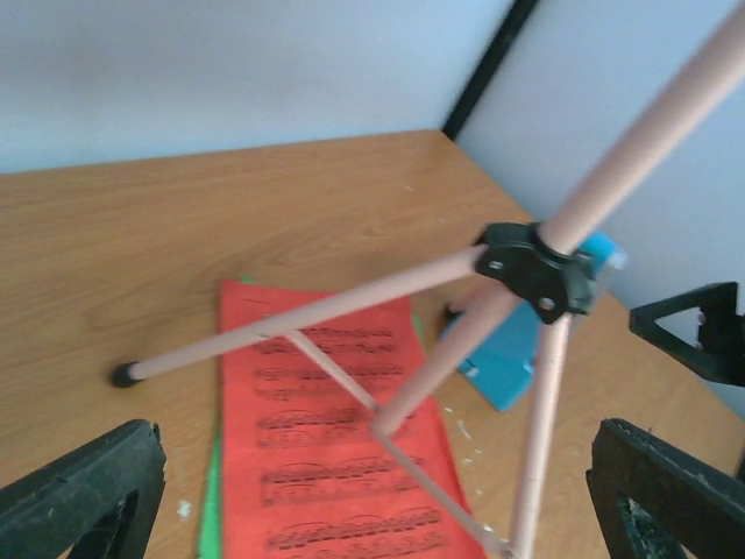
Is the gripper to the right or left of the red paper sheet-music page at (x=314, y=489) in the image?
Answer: right
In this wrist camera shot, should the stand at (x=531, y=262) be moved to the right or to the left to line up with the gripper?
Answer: left
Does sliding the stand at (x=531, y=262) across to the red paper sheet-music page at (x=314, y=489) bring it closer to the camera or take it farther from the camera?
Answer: farther
